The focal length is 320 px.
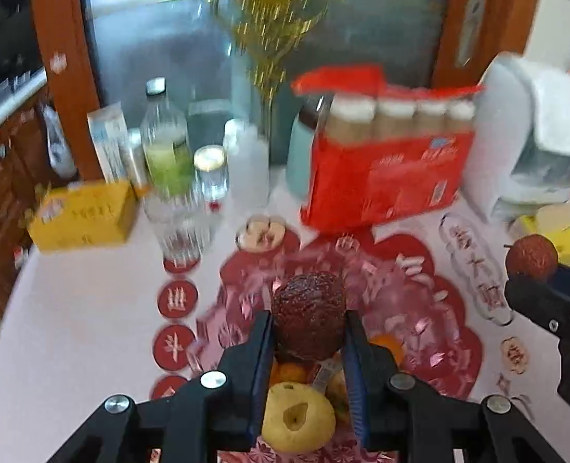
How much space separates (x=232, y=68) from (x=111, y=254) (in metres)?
0.354

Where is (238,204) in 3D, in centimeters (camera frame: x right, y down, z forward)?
(-7.4, -4.3, 50.5)

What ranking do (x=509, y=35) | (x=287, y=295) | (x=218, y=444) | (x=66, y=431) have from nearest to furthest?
(x=218, y=444) < (x=287, y=295) < (x=66, y=431) < (x=509, y=35)

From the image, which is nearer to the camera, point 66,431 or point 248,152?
point 66,431

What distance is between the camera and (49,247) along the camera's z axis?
0.426 meters

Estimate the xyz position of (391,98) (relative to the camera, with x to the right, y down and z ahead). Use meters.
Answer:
(0.135, -0.173, 0.372)

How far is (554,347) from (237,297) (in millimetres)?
464

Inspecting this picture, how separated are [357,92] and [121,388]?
1.466 feet

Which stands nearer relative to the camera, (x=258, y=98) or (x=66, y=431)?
(x=66, y=431)

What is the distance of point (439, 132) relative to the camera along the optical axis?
407 millimetres

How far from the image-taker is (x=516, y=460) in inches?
1.56

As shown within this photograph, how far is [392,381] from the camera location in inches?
2.86

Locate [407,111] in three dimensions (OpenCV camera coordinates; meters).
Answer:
(0.160, -0.160, 0.378)

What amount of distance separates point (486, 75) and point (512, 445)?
56.6 centimetres

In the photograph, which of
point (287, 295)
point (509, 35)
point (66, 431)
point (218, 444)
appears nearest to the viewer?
point (218, 444)

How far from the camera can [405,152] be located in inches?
15.70

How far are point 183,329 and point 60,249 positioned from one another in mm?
271

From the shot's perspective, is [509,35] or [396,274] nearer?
[396,274]

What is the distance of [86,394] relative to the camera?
0.952ft

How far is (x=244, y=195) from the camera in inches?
19.41

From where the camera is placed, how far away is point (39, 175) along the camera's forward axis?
124.2 centimetres

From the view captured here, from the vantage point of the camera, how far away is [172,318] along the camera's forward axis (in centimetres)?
37.1

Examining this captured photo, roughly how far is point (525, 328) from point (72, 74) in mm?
818
